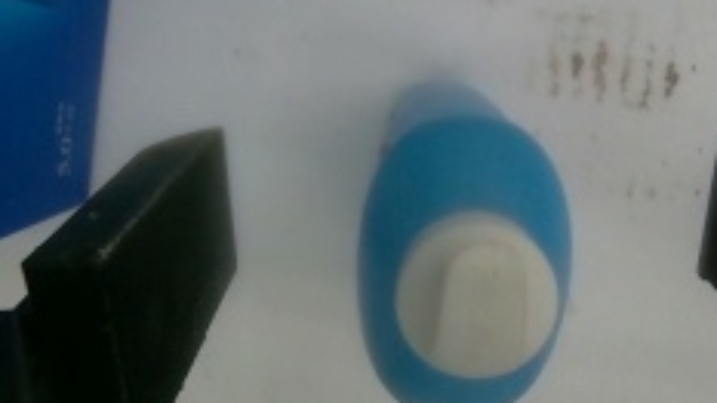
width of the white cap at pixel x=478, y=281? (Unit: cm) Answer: Approx. 3.1 cm.
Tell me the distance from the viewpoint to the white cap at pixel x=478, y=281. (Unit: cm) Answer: Approx. 12.3 cm.
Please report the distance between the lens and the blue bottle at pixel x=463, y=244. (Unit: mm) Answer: Approx. 129 mm.
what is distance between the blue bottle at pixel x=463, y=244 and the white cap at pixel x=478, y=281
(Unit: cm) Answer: Approx. 0.8 cm.
